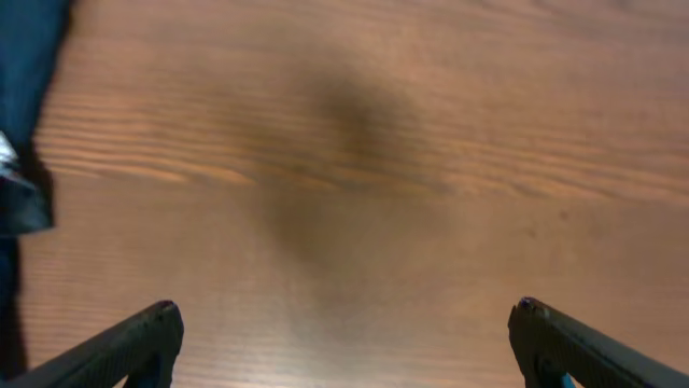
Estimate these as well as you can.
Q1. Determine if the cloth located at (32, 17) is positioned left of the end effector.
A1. Yes

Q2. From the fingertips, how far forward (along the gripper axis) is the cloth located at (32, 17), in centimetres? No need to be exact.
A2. 30 centimetres

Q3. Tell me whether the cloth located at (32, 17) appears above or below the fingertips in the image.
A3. Above

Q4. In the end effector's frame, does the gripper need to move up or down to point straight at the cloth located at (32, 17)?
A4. Up

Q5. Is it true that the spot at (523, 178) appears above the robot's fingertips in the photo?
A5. Yes

